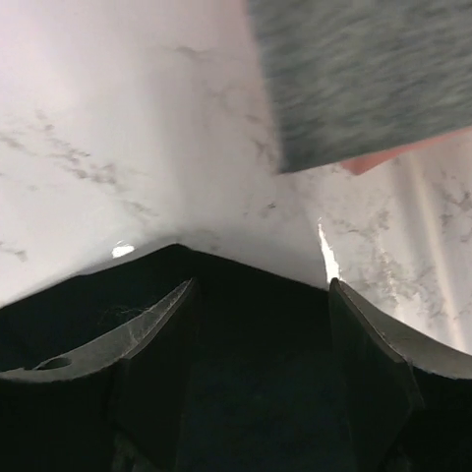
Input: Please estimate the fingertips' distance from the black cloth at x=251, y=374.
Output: 4.3 centimeters
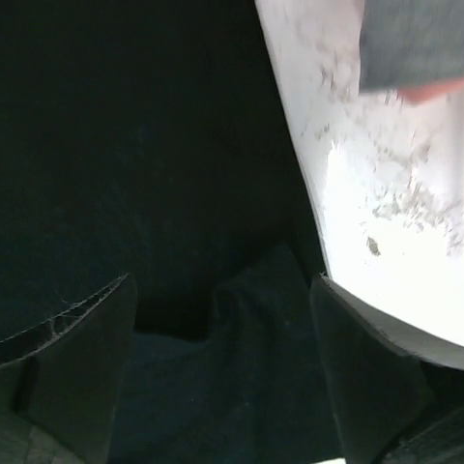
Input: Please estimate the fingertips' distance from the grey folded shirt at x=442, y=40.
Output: 10.4 centimeters
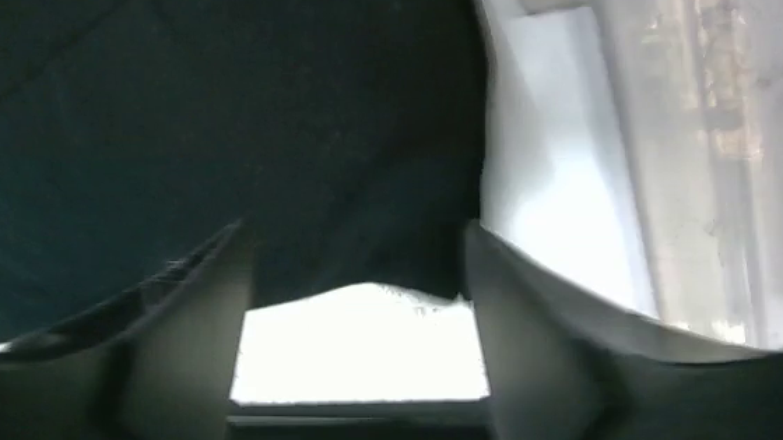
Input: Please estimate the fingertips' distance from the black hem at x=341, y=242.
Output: 7.4 centimeters
